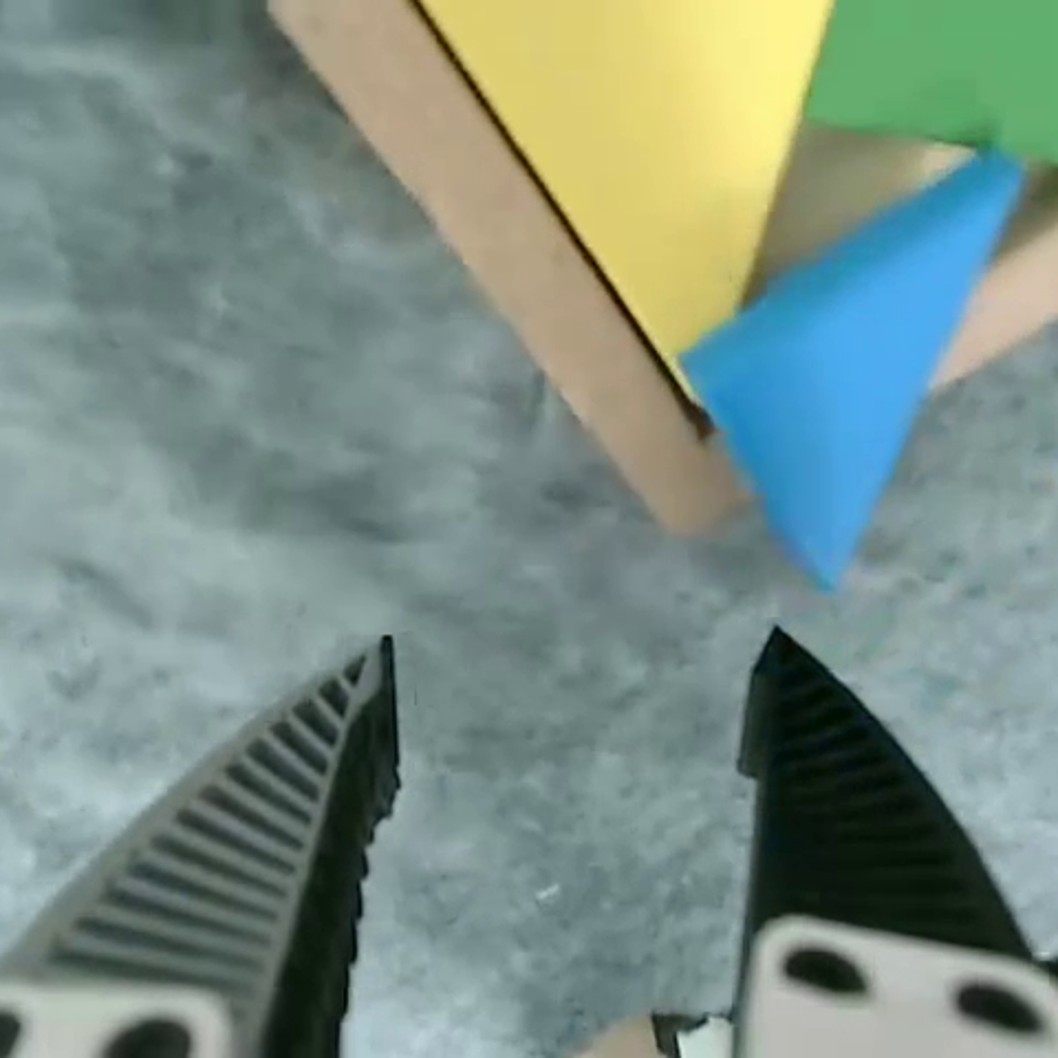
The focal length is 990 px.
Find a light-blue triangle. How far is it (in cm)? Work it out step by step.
Location: (840, 371)
Endpoints: (760, 298), (931, 378)
Size in the image = √((931 − 760)² + (378 − 298)²) = 189 px
Physical size ≈ 1.9 cm
Distance = focal length × physical size / size in the image = 990 × 1.9 / 189 = 10.0 cm
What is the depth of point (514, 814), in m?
0.15
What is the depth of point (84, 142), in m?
0.10
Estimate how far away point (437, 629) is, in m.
0.13
